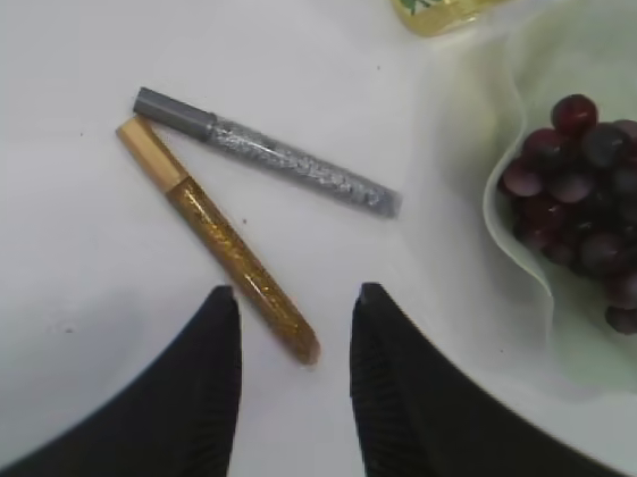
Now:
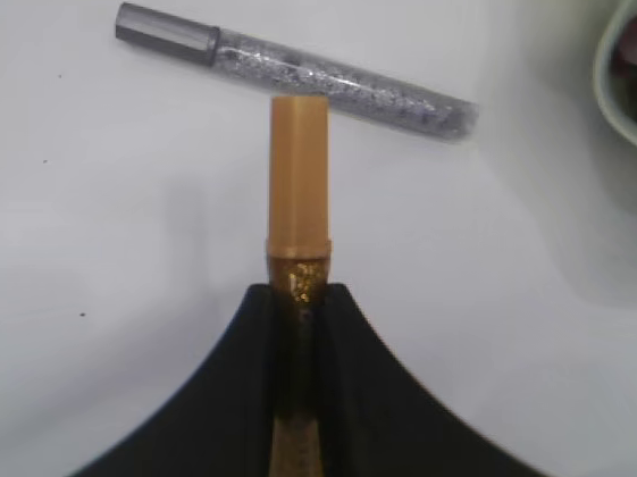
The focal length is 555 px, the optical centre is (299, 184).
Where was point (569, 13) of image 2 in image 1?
[476, 134]
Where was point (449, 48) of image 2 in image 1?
[386, 149]
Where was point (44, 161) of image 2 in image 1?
[58, 199]
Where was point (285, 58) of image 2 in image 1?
[262, 143]
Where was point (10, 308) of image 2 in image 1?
[10, 316]
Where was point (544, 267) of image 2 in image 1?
[436, 326]
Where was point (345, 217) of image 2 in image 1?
[292, 270]
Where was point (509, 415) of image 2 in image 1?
hidden
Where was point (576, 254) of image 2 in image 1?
[460, 319]
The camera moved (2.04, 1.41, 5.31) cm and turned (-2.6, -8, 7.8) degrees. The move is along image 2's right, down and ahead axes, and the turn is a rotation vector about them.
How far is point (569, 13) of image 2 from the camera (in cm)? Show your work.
Same point in image 1: (476, 134)
Lens distortion: small
With the camera's turn undone = (476, 134) rotated by (2.6, 8, -7.8) degrees = (556, 74)
Disparity in y = 74 − 13 = 61 px
Pixels from centre = 74 − 184 = -110 px
Depth = (focal length × move down − pixels from centre × move ahead) / disparity = (555 × 1.41 − (-110) × 5.31) / 61 = (782.55 − (-584.1)) / 61 = 1366.65 / 61 = 22.4 cm
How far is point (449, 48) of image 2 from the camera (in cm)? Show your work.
Same point in image 1: (386, 149)
Lens distortion: small
With the camera's turn undone = (386, 149) rotated by (2.6, 8, -7.8) degrees = (460, 105)
Disparity in y = 105 − 48 = 57 px
Pixels from centre = 105 − 184 = -79 px
Depth = (focal length × move down − pixels from centre × move ahead) / disparity = (555 × 1.41 − (-79) × 5.31) / 57 = (782.55 − (-419.49)) / 57 = 1202.04 / 57 = 21.1 cm
